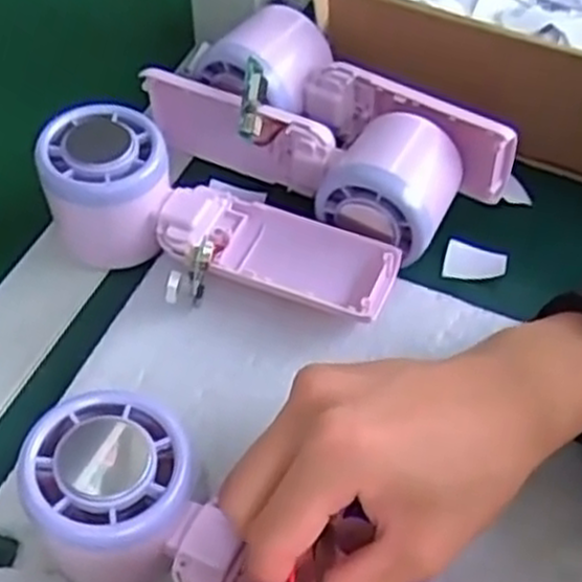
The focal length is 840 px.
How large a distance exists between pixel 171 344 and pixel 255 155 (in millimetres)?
116

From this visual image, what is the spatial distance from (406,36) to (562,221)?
124mm

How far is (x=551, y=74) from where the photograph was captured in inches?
16.17

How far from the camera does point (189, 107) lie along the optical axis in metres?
0.432

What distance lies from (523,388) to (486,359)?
1.8 centimetres

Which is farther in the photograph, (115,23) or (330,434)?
(115,23)

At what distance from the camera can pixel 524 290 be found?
1.337ft

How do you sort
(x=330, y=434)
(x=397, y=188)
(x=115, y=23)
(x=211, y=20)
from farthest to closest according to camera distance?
(x=115, y=23) > (x=211, y=20) > (x=397, y=188) > (x=330, y=434)

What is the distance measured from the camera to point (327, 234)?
39.0cm

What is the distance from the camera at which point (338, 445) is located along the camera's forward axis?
0.251 m

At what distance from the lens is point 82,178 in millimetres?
371

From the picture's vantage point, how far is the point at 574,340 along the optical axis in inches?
11.87

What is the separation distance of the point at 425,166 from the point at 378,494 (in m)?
0.210

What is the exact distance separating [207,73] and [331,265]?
0.405ft

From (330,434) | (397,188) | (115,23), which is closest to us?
(330,434)

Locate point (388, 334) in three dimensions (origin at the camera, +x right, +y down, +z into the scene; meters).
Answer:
(0.044, 0.020, 0.370)

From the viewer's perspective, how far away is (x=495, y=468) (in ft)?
0.885

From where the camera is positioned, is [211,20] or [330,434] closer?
[330,434]

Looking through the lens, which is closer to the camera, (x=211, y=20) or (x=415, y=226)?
(x=415, y=226)

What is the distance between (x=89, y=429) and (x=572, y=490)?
0.186 metres

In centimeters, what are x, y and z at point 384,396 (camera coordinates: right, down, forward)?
(3.1, 3.4, 26.9)

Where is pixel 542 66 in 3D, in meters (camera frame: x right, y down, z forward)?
(0.122, -0.108, 0.410)

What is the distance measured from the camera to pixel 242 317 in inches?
14.83
